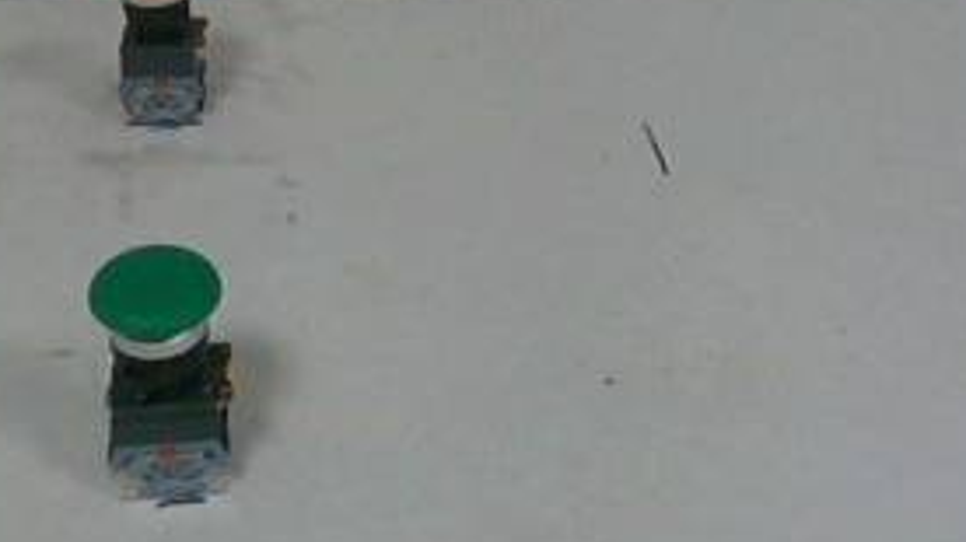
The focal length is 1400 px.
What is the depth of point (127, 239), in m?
0.547
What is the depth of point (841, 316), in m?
0.499
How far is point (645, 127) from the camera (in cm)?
60.4
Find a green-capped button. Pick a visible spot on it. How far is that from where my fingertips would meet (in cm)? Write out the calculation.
Where the fingertips would meet: pixel (400, 389), depth ≈ 10.0 cm
Green-capped button: pixel (152, 295), depth ≈ 40.6 cm
Ahead = object depth − fingertip depth = 40.6 − 10.0 = 30.6 cm
Right of the fingertips ≈ -4.8 cm
Down from the fingertips ≈ 4.1 cm
Straight-line distance = √(ahead² + right² + down²) = √(30.6² + (-4.8)² + 4.1²) = 31.2 cm
